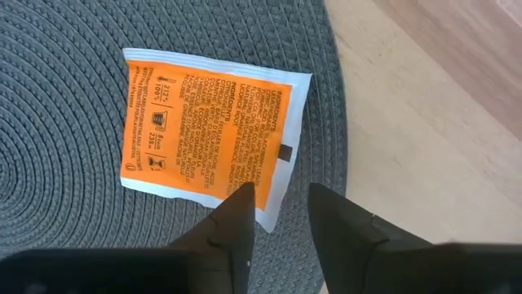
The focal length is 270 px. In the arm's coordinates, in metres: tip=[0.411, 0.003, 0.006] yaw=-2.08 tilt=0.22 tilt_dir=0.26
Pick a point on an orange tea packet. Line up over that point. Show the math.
Orange tea packet: pixel (208, 135)
Spot straight below the gripper: (285, 187)
Offset right in the image: about -0.034 m
Offset up in the image: about 0.022 m
Image right, in the arm's axes = (cos(yaw), sin(yaw)) = (cos(-2.08), sin(-2.08)) = (-0.487, -0.873)
Image up, in the arm's axes = (-sin(yaw), cos(yaw)) = (0.873, -0.487)
Move = offset right * image right + offset up * image up = -0.034 * (-0.487, -0.873) + 0.022 * (0.873, -0.487) = (0.036, 0.019) m
Target = tip + move = (0.411, 0.003) + (0.036, 0.019) = (0.447, 0.022) m
Length of the move = sqrt(0.036^2 + 0.019^2) = 0.041 m
Lined up before the move (within 0.02 m)? 0.041 >= 0.02, so no
